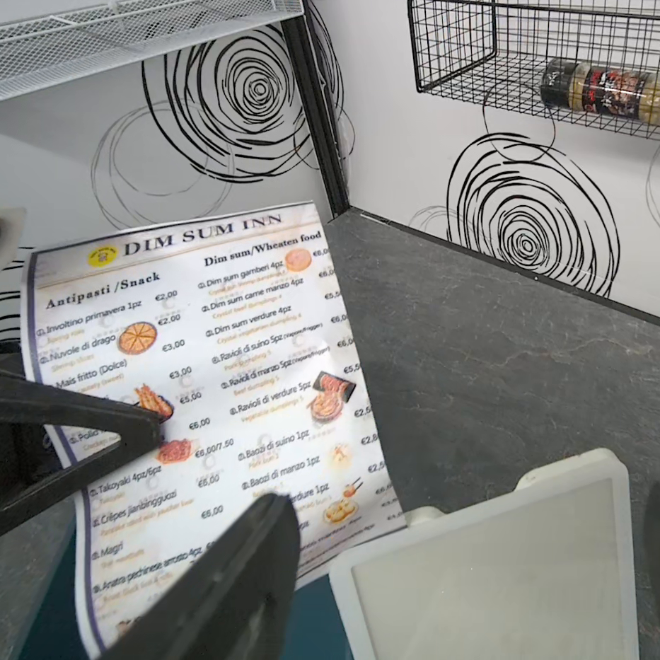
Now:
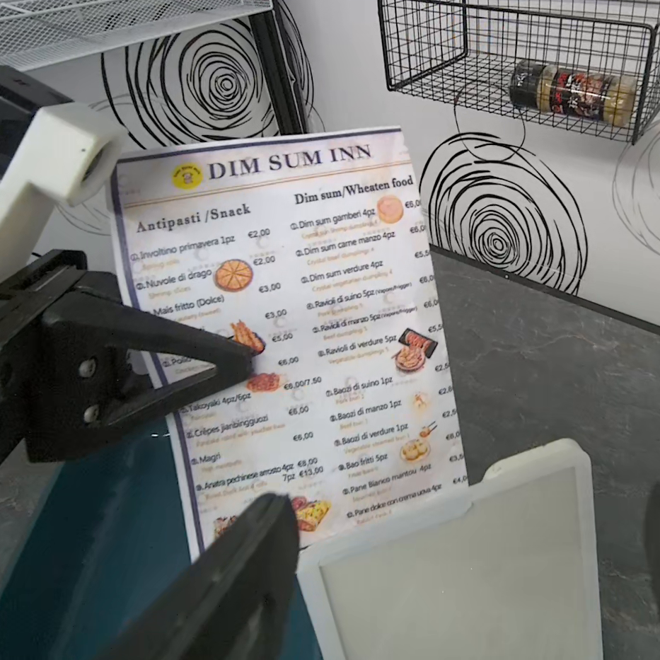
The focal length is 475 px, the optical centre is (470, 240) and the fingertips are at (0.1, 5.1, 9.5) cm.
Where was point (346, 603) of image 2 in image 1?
[376, 606]
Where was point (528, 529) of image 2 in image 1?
[561, 539]
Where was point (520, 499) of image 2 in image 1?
[554, 509]
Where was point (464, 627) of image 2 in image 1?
[494, 636]
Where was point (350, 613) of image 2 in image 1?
[380, 616]
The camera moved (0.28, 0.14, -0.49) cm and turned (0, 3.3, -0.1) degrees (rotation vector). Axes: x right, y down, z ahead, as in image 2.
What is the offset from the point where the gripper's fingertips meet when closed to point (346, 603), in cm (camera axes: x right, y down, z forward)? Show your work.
In image 1: (376, 606)
Lens distortion: small, but non-square pixels can throw off triangulation
Depth: about 25.1 cm
Right of the camera: about -6.5 cm
Down from the camera: about 17.9 cm
Offset = (right, down, depth) - fingertips = (-6.5, 17.9, 25.1) - (0.1, 5.1, 9.5) = (-6.6, 12.8, 15.6) cm
Is that point where the fingertips would close? no
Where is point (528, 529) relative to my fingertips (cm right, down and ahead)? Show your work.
In image 1: (561, 539)
Lens distortion: small
Without the rotation = (561, 539) rotated by (0, -3.3, 0.1) degrees = (532, 536)
Shift in y = 536 - 529 = 7 px, too small to triangulate
Depth: about 27.5 cm
Right of the camera: about 3.4 cm
Down from the camera: about 15.6 cm
Offset = (right, down, depth) - fingertips = (3.4, 15.6, 27.5) - (0.1, 5.1, 9.5) = (3.3, 10.5, 18.0) cm
Is that point where the fingertips would close? no
